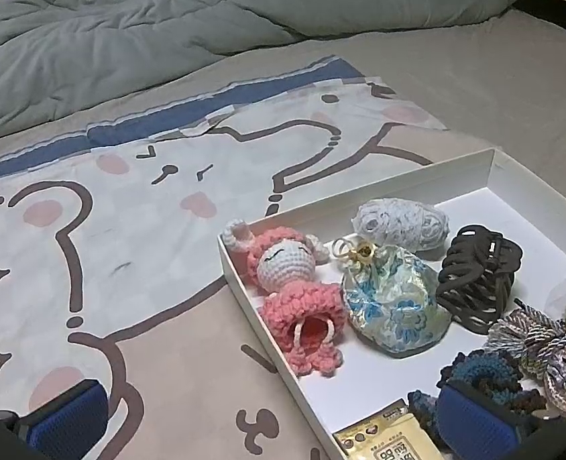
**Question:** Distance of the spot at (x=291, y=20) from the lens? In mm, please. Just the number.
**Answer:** 848

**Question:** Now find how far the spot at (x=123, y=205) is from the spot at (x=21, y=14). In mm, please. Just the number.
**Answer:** 554

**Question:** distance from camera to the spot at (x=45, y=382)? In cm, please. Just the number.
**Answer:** 34.1

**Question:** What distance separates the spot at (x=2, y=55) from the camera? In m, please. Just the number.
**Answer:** 0.658

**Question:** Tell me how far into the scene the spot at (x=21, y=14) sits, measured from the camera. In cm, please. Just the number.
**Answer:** 77.0

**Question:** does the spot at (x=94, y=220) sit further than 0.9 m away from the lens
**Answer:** no

